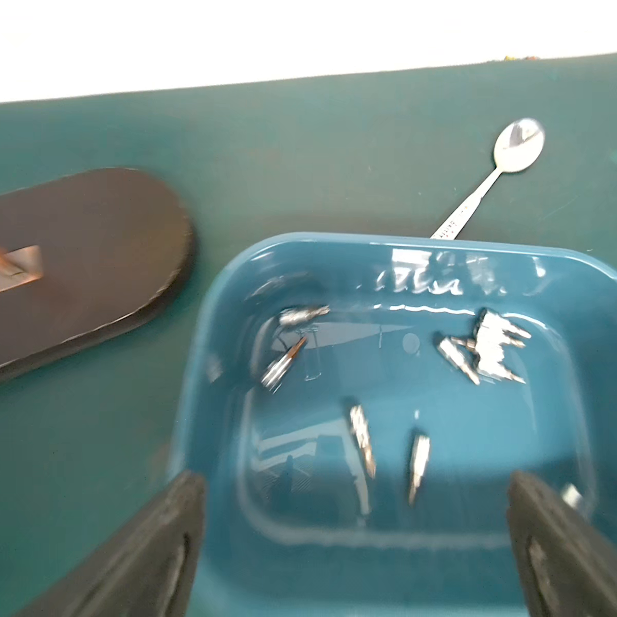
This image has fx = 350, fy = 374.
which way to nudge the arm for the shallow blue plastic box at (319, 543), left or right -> left
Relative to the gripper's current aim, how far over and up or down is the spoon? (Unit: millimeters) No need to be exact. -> right by 137 millimetres, then up by 63 millimetres
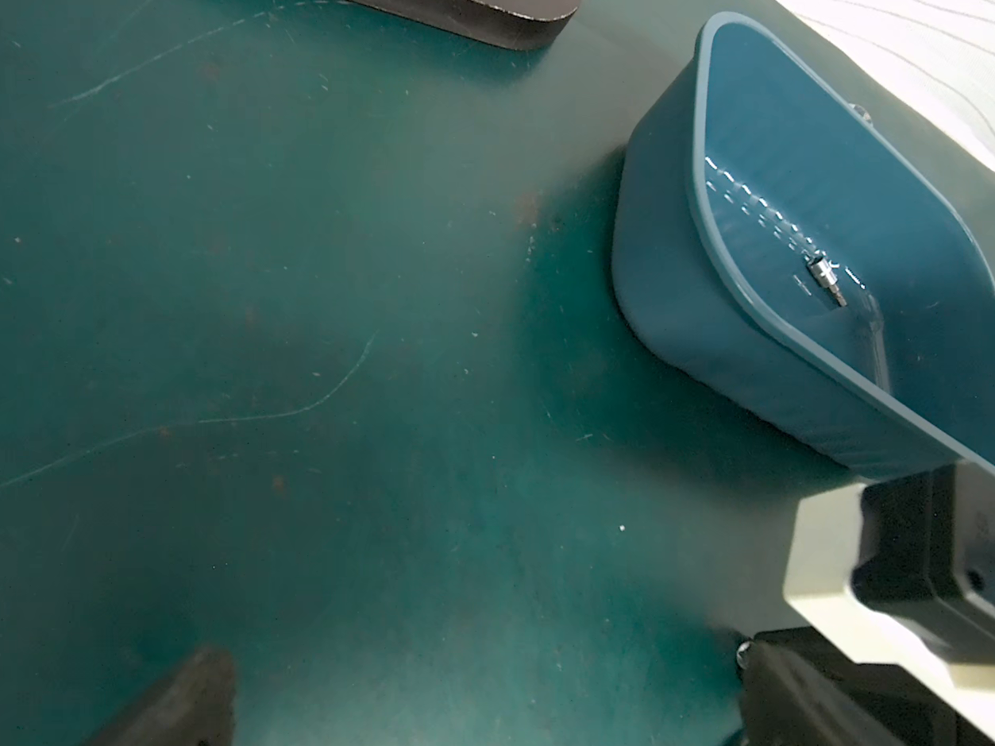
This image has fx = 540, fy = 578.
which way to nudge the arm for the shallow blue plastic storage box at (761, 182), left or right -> right
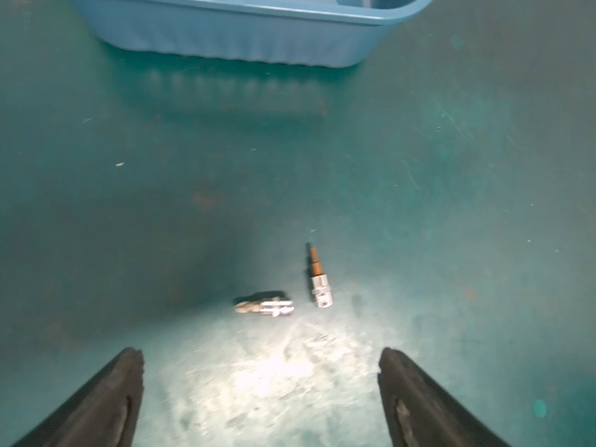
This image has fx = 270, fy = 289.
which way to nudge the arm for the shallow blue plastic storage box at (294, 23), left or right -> right
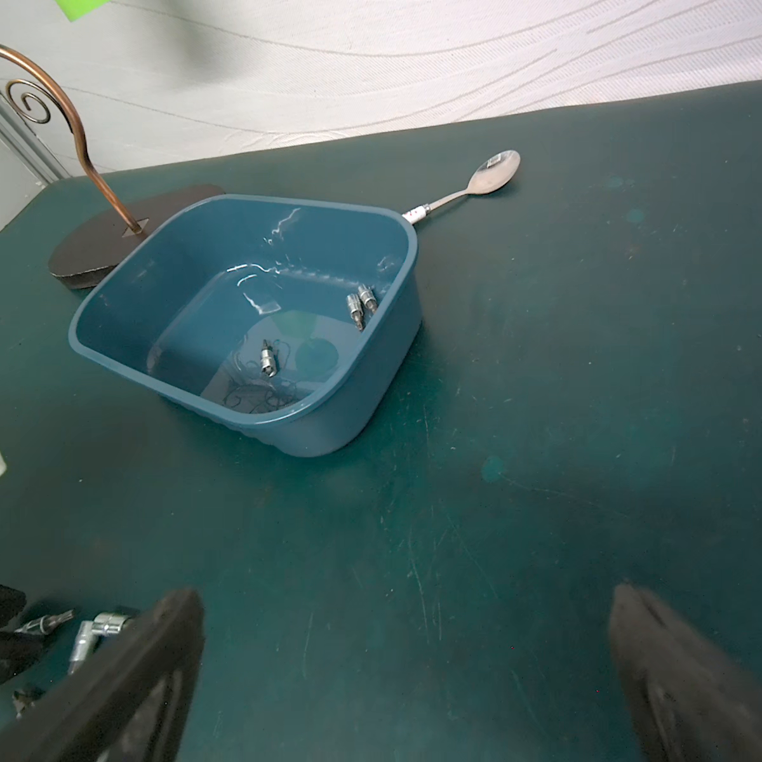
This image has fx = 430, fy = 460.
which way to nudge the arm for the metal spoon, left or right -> right
